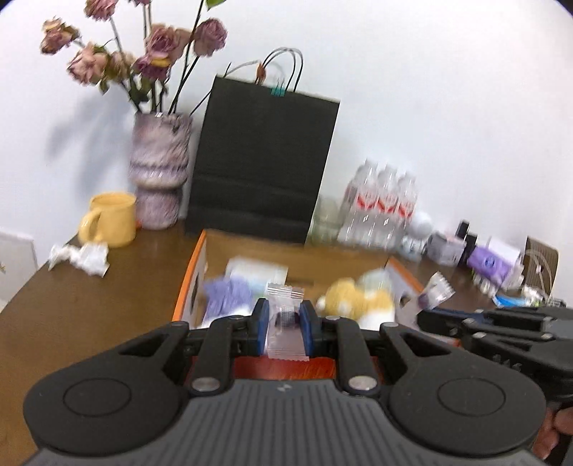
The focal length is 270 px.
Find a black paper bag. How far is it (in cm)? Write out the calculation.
Position in the image: (265, 165)
Edge pixels: (196, 150), (322, 178)
Size in pixels = √((322 − 196)² + (178 − 150)²) = 129 px
Real size ≈ 25.5 cm
Distance from the camera = focal length × real size ÷ size in pixels = 270 × 25.5 ÷ 129 = 53.4 cm
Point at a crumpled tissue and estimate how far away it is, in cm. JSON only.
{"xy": [82, 255], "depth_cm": 34.1}
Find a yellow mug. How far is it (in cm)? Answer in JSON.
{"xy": [111, 219], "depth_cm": 40.0}
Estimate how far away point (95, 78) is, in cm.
29.1
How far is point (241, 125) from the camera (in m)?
0.474
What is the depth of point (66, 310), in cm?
25.4
